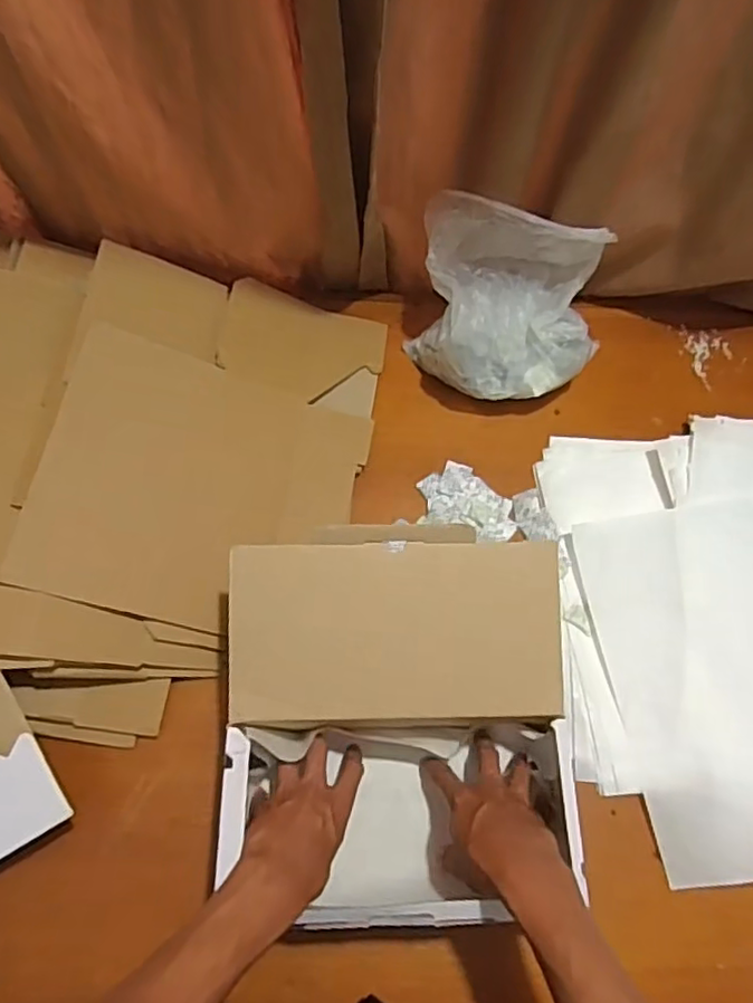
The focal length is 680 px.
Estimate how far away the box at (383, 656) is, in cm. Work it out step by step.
Opposite edges: (400, 523), (400, 927)
Actual span ≈ 35.2 cm
Span in pixels = 927 - 523 = 404 px
Depth = focal length * actual span / span in pixels = 680 * 35.2 / 404 = 59.2 cm
